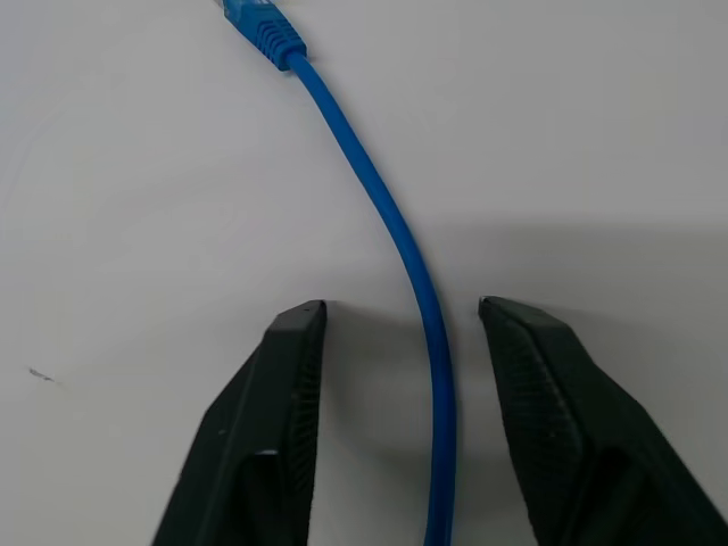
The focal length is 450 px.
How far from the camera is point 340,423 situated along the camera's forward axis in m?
0.097

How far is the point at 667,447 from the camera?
6.1cm

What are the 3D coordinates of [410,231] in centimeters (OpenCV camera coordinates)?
(1.2, -0.9, 10.1)

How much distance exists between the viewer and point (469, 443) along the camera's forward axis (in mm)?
92

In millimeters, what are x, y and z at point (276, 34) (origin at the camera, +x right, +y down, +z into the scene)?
(-20, -60, 111)

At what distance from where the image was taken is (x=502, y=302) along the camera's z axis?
0.092 m

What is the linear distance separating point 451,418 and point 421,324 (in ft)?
0.068

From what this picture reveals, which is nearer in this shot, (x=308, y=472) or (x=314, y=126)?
(x=308, y=472)

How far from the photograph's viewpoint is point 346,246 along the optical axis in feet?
0.348

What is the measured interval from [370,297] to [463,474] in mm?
42

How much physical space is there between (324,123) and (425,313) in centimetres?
5.5

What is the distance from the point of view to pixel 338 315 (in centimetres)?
10.3

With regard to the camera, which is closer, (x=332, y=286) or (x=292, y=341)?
(x=292, y=341)

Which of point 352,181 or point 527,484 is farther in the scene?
point 352,181

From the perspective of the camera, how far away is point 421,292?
3.81 inches

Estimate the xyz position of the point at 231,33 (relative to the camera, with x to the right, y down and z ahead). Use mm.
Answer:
(-35, -67, 124)

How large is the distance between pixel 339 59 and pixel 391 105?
0.065 ft

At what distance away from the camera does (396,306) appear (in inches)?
4.01

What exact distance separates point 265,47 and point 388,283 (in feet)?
0.222

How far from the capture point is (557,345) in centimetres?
7.3
